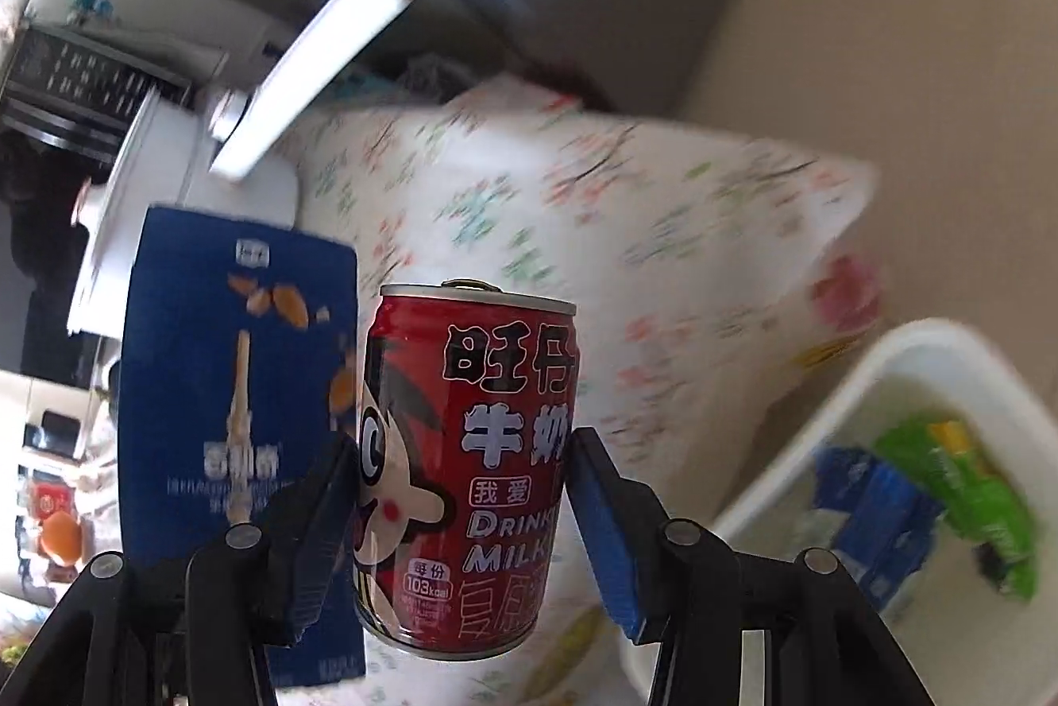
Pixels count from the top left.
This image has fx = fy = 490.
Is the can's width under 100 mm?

yes

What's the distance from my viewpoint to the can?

roughly 91 mm

